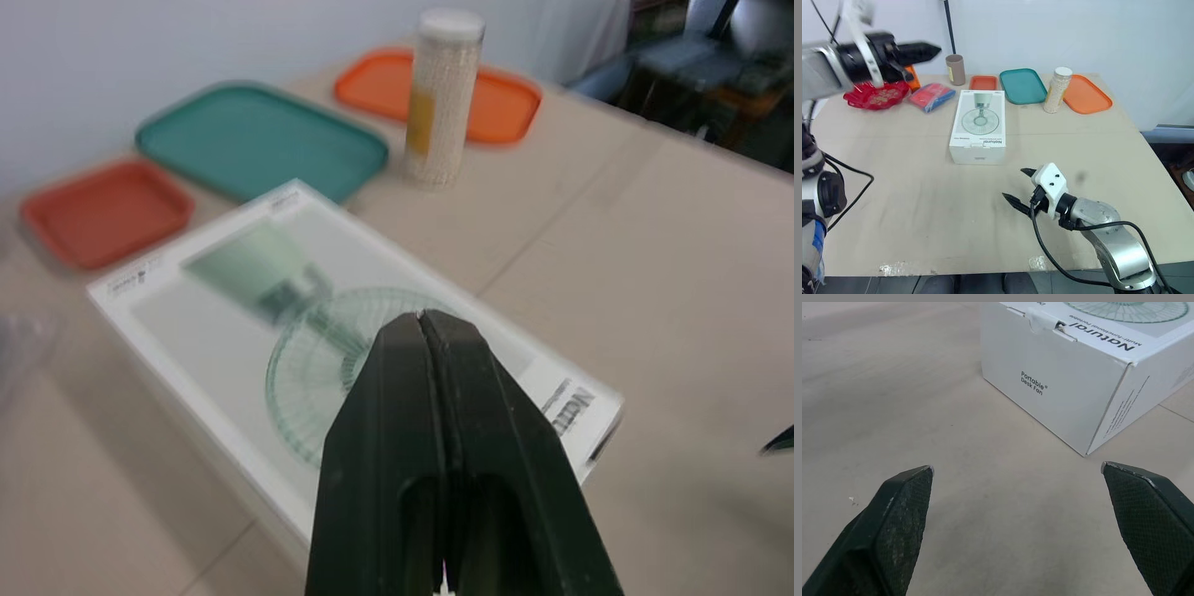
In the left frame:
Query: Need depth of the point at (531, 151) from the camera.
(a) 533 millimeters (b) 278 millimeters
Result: a
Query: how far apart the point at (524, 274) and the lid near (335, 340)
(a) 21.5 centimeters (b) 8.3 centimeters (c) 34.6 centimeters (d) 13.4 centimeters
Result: a
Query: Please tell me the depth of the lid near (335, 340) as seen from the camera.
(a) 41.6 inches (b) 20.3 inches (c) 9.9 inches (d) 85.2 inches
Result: c
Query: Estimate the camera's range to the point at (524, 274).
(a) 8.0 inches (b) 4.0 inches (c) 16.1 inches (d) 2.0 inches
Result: c
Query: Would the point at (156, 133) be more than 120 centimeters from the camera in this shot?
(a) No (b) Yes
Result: a
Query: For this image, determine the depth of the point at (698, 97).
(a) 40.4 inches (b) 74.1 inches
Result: a
